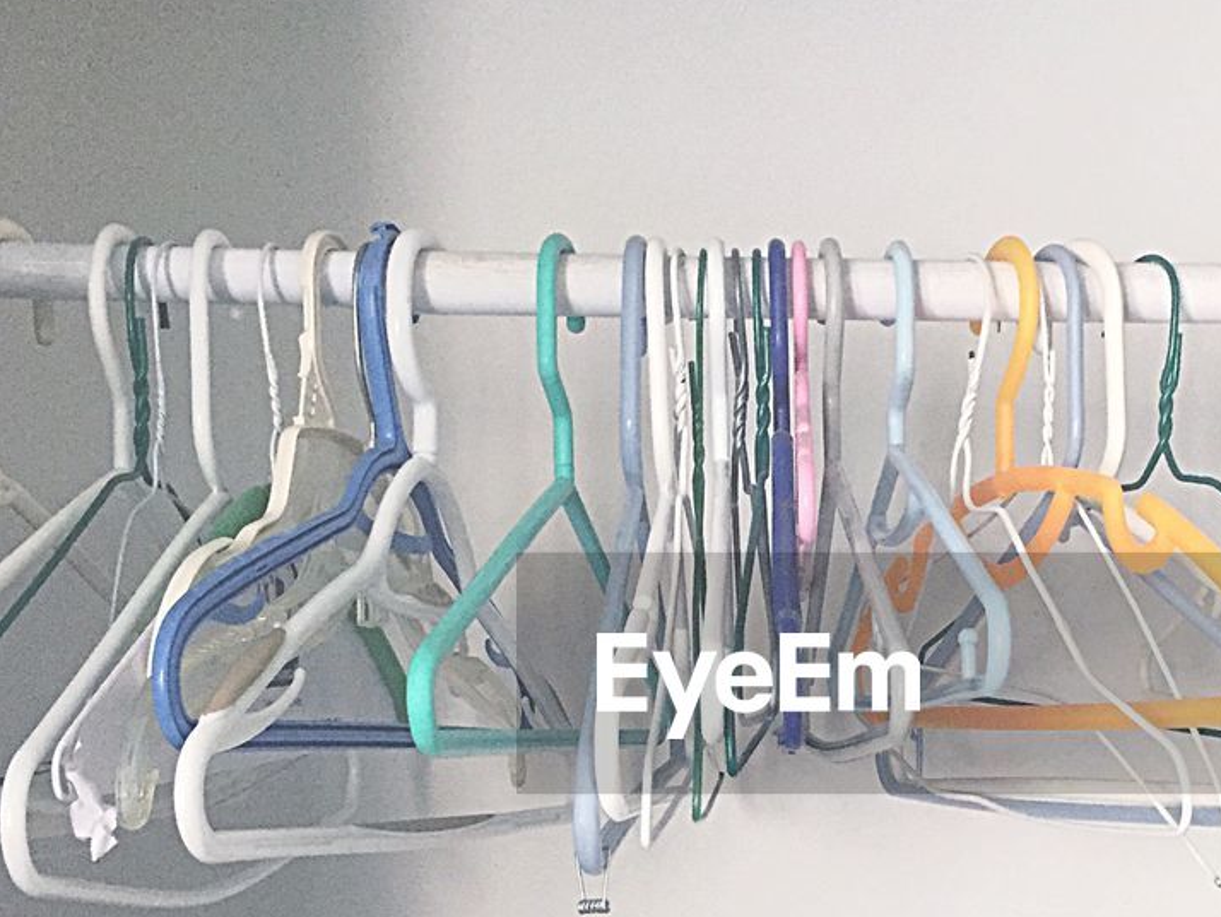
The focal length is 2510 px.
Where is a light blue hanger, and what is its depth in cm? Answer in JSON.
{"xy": [621, 565], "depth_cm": 93.9}
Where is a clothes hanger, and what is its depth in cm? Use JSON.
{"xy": [118, 657], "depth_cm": 89.7}
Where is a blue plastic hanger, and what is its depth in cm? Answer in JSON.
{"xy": [1192, 618], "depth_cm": 99.2}
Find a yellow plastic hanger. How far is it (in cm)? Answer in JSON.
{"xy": [1127, 544], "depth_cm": 95.8}
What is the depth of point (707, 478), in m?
0.97
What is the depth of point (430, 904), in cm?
129.8
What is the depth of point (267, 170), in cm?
126.9
